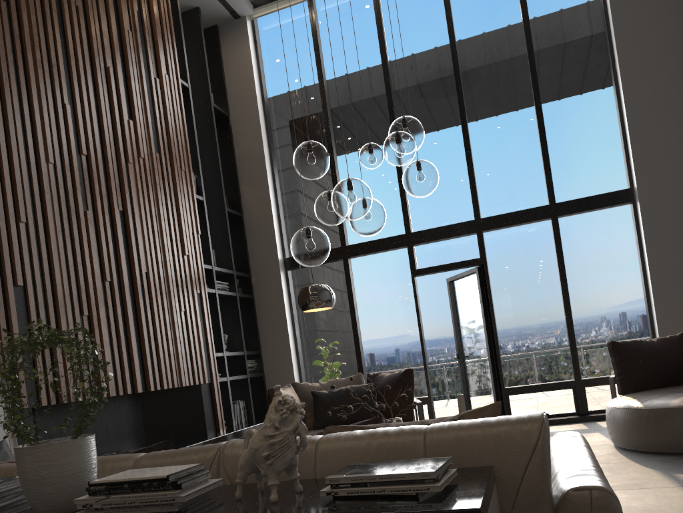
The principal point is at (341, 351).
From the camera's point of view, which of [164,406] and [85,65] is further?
[164,406]

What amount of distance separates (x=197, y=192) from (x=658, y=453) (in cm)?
547

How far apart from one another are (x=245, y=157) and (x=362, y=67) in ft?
6.24

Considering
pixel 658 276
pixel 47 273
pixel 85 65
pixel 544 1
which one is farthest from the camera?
pixel 544 1

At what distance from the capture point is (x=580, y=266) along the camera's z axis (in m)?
6.77

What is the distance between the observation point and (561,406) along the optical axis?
6851mm

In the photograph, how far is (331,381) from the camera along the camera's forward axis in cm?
611

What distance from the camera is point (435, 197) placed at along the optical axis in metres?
7.28

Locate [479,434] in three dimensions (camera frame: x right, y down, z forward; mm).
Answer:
(371, 222, 1566)

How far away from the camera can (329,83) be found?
7676 millimetres

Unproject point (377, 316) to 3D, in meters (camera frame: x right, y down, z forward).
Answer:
(0.47, -0.46, 7.54)

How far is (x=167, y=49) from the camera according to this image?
20.4 feet

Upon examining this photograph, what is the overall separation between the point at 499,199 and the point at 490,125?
2.96 feet

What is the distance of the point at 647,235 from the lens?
6305 mm

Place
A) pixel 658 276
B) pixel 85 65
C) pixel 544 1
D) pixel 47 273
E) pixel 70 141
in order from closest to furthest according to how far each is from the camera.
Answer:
pixel 47 273, pixel 70 141, pixel 85 65, pixel 658 276, pixel 544 1

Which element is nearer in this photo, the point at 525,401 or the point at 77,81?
the point at 77,81

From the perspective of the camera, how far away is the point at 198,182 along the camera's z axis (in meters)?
6.88

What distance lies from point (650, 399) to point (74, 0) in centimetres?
576

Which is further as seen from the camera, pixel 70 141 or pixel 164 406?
pixel 164 406

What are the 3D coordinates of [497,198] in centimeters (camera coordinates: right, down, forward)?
(189, -184, 704)

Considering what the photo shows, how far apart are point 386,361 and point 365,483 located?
6201 millimetres

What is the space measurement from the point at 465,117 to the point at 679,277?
303 centimetres

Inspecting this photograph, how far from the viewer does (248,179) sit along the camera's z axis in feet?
25.5
